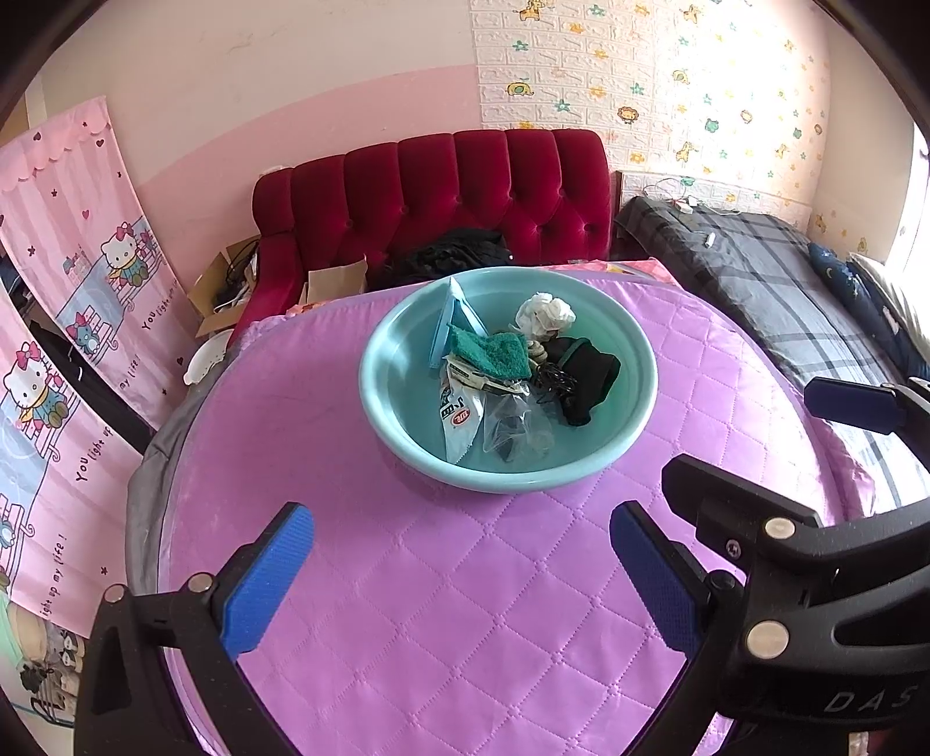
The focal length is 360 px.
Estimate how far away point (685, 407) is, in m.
0.354
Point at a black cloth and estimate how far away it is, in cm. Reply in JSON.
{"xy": [584, 373], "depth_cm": 32.6}
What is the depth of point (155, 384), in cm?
99.3
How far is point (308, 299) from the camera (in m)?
1.063
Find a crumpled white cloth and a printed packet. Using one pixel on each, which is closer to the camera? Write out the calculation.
Crumpled white cloth: at (543, 314), depth ≈ 35.7 cm
Printed packet: at (458, 418), depth ≈ 32.3 cm
Compare the depths: 32.3 < 35.7
Closer to the camera: printed packet
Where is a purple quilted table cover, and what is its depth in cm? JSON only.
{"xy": [290, 418], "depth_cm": 40.4}
